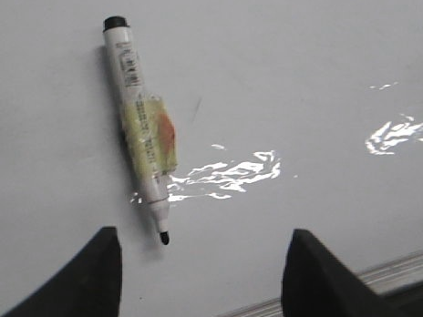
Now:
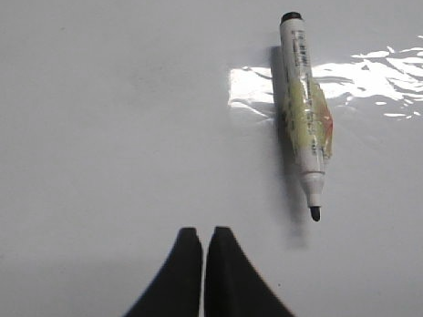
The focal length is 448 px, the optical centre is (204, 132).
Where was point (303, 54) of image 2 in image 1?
[132, 71]
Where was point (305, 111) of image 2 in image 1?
[143, 139]
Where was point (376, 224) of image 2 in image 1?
[224, 221]
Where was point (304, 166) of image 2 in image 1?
[148, 196]
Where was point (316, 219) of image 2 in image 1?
[166, 242]
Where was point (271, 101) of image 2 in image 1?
[109, 113]
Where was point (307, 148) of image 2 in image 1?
[149, 178]
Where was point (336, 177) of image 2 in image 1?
[184, 183]
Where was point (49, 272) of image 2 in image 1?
out of view
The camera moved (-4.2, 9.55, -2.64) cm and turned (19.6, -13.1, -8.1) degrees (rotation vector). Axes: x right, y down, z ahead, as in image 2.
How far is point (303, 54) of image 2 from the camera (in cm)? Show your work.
Same point in image 1: (132, 71)
Lens distortion: small
Without the rotation = (132, 71) rotated by (-19.6, 13.1, 8.1) degrees = (234, 224)
Parallax in y = 224 - 54 = 170 px
Pixels from centre = 224 - 132 = 92 px
Depth = (focal length · move down - pixels from centre · move ahead) / parallax = (448 · 9.55 - 92 · (-2.64)) / 170 = (4278.4 - (-242.88)) / 170 = 4521.28 / 170 = 26.6 cm
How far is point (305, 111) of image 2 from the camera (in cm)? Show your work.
Same point in image 1: (143, 139)
Lens distortion: small
Without the rotation = (143, 139) rotated by (-19.6, 13.1, 8.1) degrees = (234, 297)
Parallax in y = 297 - 111 = 186 px
Pixels from centre = 297 - 132 = 165 px
Depth = (focal length · move down - pixels from centre · move ahead) / parallax = (448 · 9.55 - 165 · (-2.64)) / 186 = (4278.4 - (-435.6)) / 186 = 4714 / 186 = 25.3 cm
